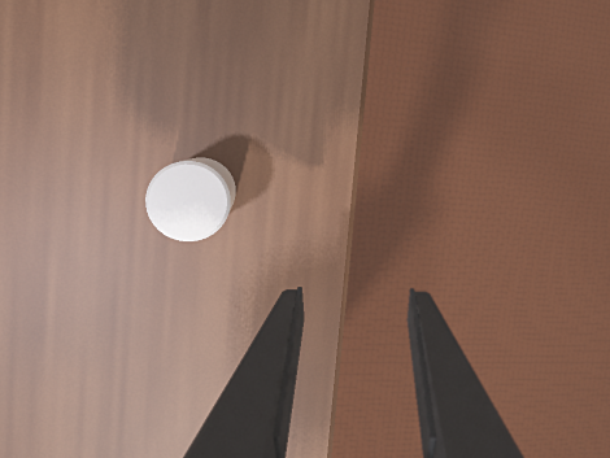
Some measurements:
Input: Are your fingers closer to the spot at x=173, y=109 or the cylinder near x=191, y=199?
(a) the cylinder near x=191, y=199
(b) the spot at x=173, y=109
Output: a
